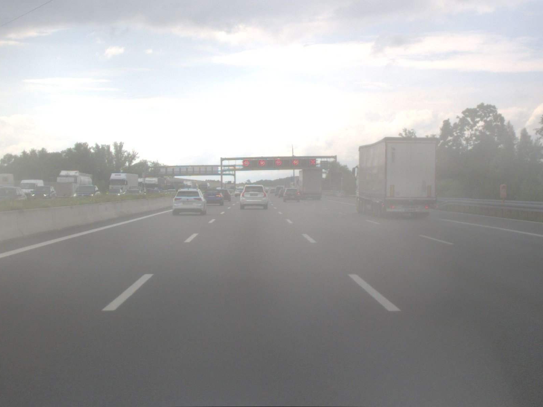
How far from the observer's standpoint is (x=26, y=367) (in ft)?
32.1

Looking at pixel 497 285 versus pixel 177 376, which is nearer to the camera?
pixel 177 376

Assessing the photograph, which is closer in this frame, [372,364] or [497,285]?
[372,364]

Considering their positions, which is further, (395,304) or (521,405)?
(395,304)

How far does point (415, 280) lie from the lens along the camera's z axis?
19.0 m

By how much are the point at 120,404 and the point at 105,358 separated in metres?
2.06

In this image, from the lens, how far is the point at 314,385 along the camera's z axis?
880 centimetres

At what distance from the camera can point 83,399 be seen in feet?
27.1

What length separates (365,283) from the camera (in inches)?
725

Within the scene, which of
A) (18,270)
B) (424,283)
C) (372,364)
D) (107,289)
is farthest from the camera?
(18,270)

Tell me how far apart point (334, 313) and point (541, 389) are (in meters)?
5.24

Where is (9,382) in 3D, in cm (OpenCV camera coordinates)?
(-202, 137, 896)

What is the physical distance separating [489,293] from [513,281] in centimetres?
244

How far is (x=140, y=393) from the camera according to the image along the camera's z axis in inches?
336

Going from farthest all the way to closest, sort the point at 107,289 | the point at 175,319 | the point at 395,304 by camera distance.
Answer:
1. the point at 107,289
2. the point at 395,304
3. the point at 175,319

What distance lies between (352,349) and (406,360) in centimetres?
81

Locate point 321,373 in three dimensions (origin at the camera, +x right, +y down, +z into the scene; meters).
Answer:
(0.42, 1.40, 9.69)

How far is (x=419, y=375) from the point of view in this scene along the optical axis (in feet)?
30.9

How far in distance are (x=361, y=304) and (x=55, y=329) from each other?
4.29 m

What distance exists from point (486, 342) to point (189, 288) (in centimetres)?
658

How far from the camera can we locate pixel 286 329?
12218 mm

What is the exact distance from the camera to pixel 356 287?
17.6 metres

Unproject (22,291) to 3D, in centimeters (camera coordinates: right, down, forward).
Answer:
(-358, 125, 1669)
